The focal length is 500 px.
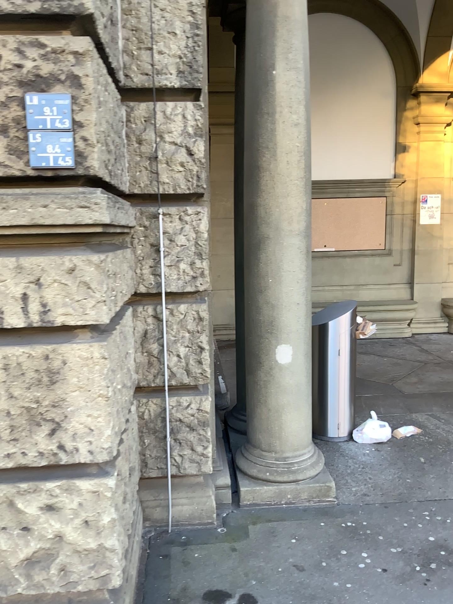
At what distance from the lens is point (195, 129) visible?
8.24 feet

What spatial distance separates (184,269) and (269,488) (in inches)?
56.5

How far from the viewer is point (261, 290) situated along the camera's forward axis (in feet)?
9.62

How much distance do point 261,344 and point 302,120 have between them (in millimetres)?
1314

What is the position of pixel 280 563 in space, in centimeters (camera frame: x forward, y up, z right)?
(244, -131, 27)

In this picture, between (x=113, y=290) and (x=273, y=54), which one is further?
(x=273, y=54)

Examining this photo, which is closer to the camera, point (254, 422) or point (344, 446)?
point (254, 422)

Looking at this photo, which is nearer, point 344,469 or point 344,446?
point 344,469

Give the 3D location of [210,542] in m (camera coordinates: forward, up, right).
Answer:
(2.59, -1.28, -0.08)

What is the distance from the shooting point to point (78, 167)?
167 cm

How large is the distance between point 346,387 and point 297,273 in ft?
4.30

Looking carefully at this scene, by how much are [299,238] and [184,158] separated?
821 millimetres

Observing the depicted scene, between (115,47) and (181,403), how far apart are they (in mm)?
1762

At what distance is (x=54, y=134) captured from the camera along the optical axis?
1642 millimetres

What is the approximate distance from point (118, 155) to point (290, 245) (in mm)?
1100

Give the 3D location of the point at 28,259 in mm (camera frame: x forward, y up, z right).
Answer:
(1693, 121, -666)

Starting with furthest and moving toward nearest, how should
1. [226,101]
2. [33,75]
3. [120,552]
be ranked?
[226,101] → [120,552] → [33,75]

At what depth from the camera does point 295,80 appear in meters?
2.79

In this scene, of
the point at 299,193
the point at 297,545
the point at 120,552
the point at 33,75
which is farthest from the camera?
the point at 299,193

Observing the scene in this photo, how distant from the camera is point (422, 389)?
15.6ft

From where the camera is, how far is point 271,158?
282cm

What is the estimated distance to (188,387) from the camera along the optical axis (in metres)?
2.69

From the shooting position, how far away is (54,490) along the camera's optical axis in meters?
1.83
